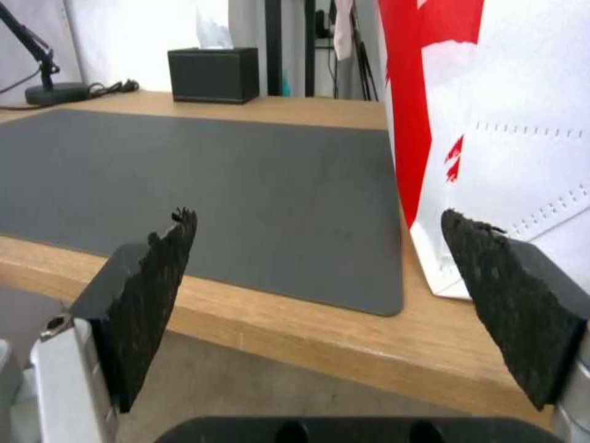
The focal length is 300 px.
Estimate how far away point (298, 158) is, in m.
0.47
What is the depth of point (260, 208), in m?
0.36
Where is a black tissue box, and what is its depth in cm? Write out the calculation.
Position in the image: (218, 75)
Opposite edges: (171, 76), (258, 75)
Apparent span = √((258 - 171)² + (76 - 75)²) = 87 px
Actual span ≈ 22.7 cm
Depth = focal length · actual span / apparent span = 300 · 22.7 / 87 = 78.3 cm
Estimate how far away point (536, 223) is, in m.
0.20
